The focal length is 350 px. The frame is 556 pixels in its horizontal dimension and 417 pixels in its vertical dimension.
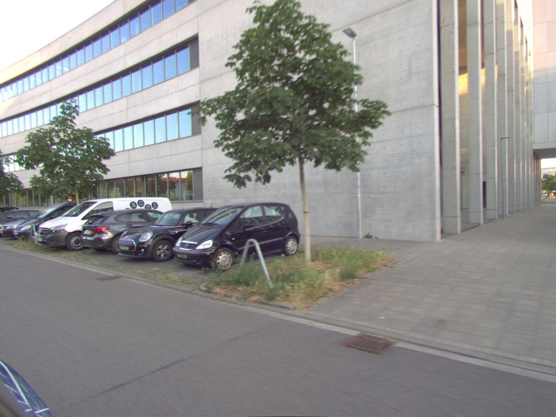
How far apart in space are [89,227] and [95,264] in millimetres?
2052

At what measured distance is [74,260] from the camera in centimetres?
1067

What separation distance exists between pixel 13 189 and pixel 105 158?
46.6 ft

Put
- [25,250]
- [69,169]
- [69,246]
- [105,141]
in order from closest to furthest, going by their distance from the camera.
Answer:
[69,246]
[25,250]
[69,169]
[105,141]

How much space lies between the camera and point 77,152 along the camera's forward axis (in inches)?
601

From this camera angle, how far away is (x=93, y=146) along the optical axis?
616 inches

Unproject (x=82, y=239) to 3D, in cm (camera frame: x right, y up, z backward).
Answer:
(-681, -100, -1145)

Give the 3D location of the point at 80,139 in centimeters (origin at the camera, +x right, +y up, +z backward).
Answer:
(-914, 292, -1513)

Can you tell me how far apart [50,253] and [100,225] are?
2.97 metres

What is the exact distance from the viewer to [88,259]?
1093 cm

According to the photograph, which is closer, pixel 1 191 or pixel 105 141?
pixel 105 141

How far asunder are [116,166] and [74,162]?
931 cm

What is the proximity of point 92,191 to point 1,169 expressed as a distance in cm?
1183

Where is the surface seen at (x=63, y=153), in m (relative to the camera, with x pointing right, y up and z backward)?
(-9.65, 2.31, -14.80)

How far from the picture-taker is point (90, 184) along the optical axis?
15364 millimetres

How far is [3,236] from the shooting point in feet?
56.6

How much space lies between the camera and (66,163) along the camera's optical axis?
15.0m

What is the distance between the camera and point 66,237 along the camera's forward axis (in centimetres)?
1252

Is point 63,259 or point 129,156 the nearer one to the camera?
point 63,259

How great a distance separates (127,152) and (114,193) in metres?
5.81

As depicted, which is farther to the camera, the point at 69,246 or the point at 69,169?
the point at 69,169

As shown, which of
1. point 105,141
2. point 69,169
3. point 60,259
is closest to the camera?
point 60,259

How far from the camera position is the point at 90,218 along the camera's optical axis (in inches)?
472
